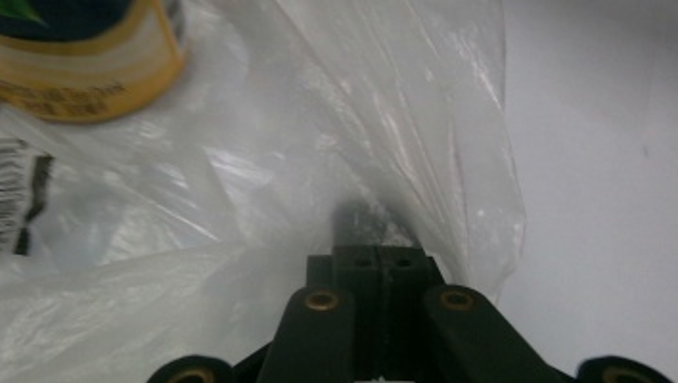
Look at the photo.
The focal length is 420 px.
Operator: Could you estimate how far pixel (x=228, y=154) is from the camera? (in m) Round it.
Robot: about 0.13 metres
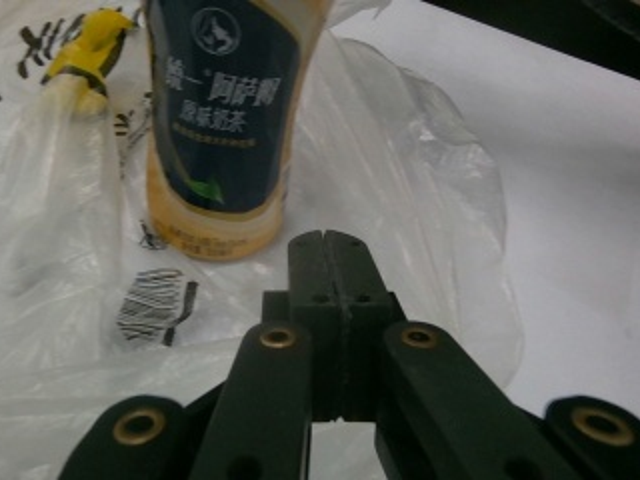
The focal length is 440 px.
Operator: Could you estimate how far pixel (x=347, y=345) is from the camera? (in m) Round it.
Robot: about 0.08 metres
